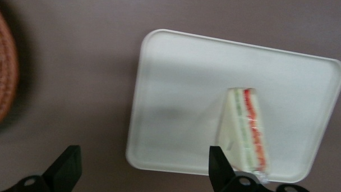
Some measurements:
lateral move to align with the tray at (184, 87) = Right by 0.052 m
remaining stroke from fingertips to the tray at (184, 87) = 0.231 m
